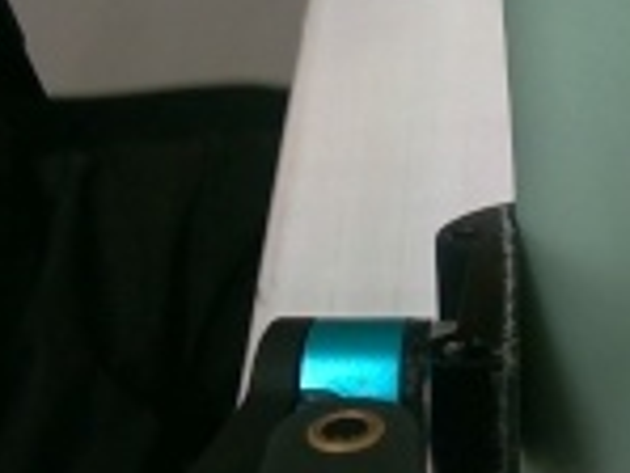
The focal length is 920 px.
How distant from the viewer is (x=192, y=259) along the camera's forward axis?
1.683ft

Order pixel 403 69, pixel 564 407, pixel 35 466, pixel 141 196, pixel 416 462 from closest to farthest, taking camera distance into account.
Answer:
pixel 416 462, pixel 564 407, pixel 403 69, pixel 35 466, pixel 141 196

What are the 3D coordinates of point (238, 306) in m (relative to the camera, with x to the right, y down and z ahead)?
(-0.036, 0.036, 0.496)

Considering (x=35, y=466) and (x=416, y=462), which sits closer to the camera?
(x=416, y=462)

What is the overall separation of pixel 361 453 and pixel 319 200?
295 millimetres

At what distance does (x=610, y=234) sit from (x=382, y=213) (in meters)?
0.265

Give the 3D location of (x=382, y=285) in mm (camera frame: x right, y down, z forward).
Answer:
(25, 17, 333)

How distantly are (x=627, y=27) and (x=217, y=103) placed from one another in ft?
2.157

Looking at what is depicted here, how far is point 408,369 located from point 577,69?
32 millimetres

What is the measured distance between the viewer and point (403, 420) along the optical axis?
0.071 m

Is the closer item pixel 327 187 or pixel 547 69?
pixel 547 69

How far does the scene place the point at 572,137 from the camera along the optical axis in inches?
3.35

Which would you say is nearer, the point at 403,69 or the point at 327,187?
the point at 327,187

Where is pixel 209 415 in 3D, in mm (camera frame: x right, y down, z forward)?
(-48, 87, 467)

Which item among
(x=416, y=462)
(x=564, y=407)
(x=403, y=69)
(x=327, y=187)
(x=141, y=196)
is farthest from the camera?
(x=141, y=196)

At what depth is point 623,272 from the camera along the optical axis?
0.285ft

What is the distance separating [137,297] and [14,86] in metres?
0.367

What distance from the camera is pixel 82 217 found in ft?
1.719

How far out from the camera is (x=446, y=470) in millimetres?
79

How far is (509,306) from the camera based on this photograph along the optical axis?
0.277 ft

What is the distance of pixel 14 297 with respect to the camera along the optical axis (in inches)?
19.04

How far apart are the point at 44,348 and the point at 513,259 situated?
401mm

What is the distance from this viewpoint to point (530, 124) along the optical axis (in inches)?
3.51
